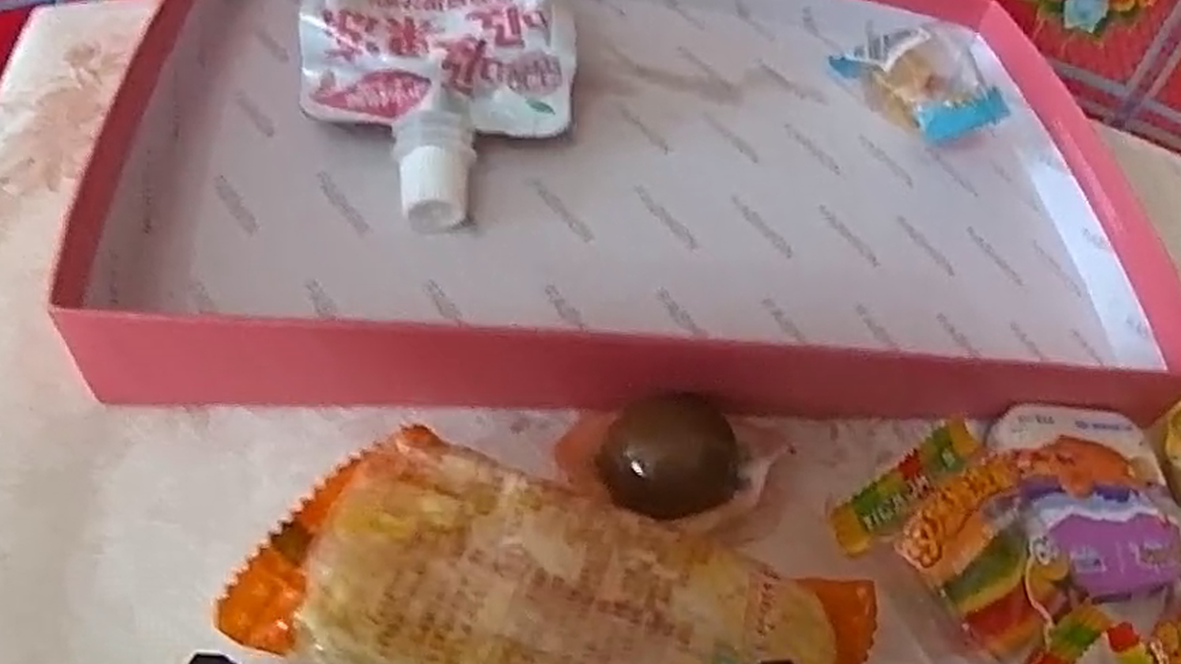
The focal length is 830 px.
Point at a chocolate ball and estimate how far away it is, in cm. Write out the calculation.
Pixel: (667, 456)
Opposite edges: (600, 481), (736, 435)
Size in pixels = √((736 − 600)² + (481 − 435)²) = 144 px
Physical size ≈ 2.8 cm
Distance from the camera = focal length × physical size ÷ size in pixels = 830 × 2.8 ÷ 144 = 16.1 cm
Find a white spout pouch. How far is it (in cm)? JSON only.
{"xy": [436, 48], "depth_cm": 18.5}
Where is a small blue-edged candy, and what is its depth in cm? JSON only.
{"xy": [919, 82], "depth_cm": 20.8}
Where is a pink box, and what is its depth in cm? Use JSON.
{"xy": [606, 368], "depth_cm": 15.1}
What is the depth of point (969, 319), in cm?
19.4
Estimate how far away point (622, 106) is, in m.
0.219
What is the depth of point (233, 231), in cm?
18.5
